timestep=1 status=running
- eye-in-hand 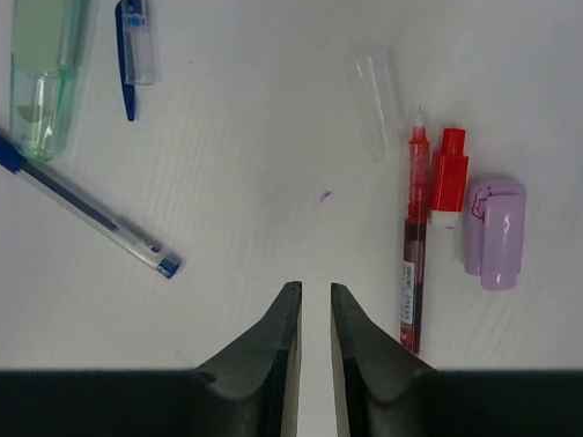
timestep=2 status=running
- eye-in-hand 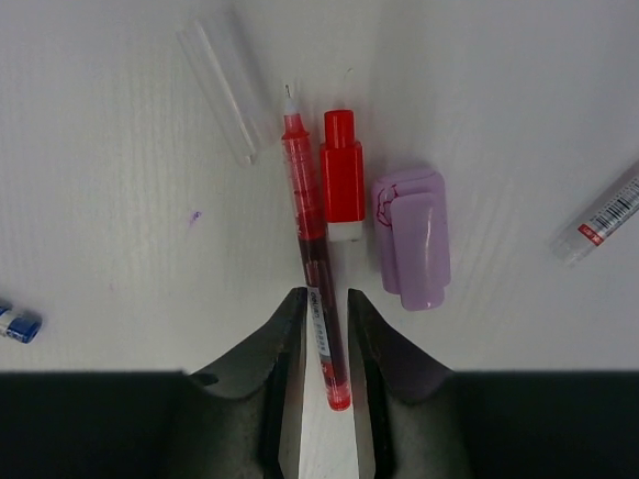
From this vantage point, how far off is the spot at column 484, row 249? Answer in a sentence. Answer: The spot at column 484, row 249 appears at a camera distance of 15.2 centimeters.
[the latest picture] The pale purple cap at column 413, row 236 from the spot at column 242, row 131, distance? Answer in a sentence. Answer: Going straight from the pale purple cap at column 413, row 236 to the spot at column 242, row 131 covers 6.3 centimeters.
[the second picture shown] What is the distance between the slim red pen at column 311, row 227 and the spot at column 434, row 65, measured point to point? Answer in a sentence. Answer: The actual distance between the slim red pen at column 311, row 227 and the spot at column 434, row 65 is close to 6.2 centimeters.
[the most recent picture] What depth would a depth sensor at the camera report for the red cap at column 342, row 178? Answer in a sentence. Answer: The red cap at column 342, row 178 is at a depth of 13.1 centimeters.
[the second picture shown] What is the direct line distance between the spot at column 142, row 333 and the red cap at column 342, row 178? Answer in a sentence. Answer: A string stretched from the spot at column 142, row 333 to the red cap at column 342, row 178 would measure 10.0 centimeters.
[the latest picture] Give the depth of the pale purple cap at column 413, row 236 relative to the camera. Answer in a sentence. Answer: The z-distance from the camera to the pale purple cap at column 413, row 236 is 13.3 centimeters.
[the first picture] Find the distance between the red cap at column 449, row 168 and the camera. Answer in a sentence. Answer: The image puts the red cap at column 449, row 168 at a depth of 18.1 centimeters.
